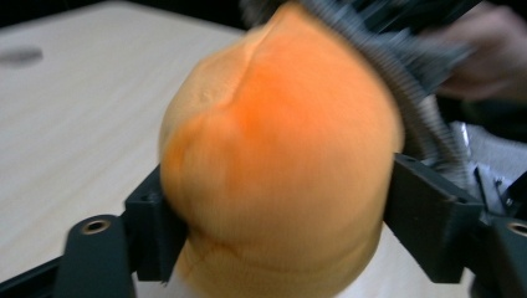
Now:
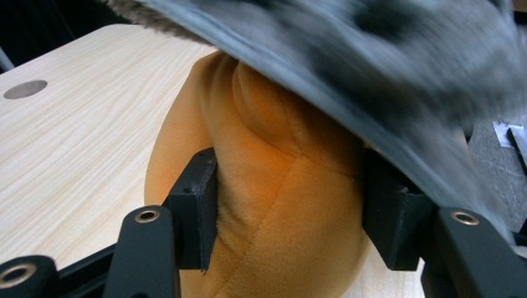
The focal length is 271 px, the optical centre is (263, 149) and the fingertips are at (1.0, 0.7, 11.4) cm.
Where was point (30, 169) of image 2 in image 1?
[19, 145]
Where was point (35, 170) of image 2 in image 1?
[25, 148]
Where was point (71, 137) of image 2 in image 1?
[67, 116]
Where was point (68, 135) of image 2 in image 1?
[64, 114]
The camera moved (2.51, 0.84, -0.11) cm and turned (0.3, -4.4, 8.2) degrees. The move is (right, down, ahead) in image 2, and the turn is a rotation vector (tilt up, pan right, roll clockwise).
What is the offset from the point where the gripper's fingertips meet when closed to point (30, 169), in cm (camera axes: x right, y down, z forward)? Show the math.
Same point in image 1: (19, 145)
Lens distortion: small
Without the rotation = (19, 145) rotated by (-0.3, 4.4, -8.2) degrees = (56, 178)
Shift in x = 56 - 30 = 26 px
Pixels from centre = 56 - 263 = -207 px
Depth = (focal length · move right - pixels from centre · move ahead) / shift = (271 · 2.51 - (-207) · (-0.11)) / 26 = (680.21 - 22.77) / 26 = 657.44 / 26 = 25.3 cm
Right of the camera ≈ -22.0 cm
Down from the camera ≈ 1.9 cm
From the fingertips = (right, down, depth) - fingertips = (-22.0, 1.9, 25.3) - (1.0, 0.7, 11.4) = (-23.0, 1.2, 13.9) cm
Between the fingers? no
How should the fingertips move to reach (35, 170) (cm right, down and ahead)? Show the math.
Same point in image 1: (25, 148)
Lens distortion: small
Without the rotation = (25, 148) rotated by (-0.3, 4.4, -8.2) degrees = (62, 180)
Shift in x = 62 - 35 = 27 px
Pixels from centre = 62 - 263 = -201 px
Depth = (focal length · move right - pixels from centre · move ahead) / shift = (271 · 2.51 - (-201) · (-0.11)) / 27 = (680.21 - 22.11) / 27 = 658.1 / 27 = 24.4 cm
Right of the camera ≈ -20.8 cm
Down from the camera ≈ 2.0 cm
From the fingertips = (right, down, depth) - fingertips = (-20.8, 2.0, 24.4) - (1.0, 0.7, 11.4) = (-21.8, 1.3, 13.0) cm
Between the fingers? no
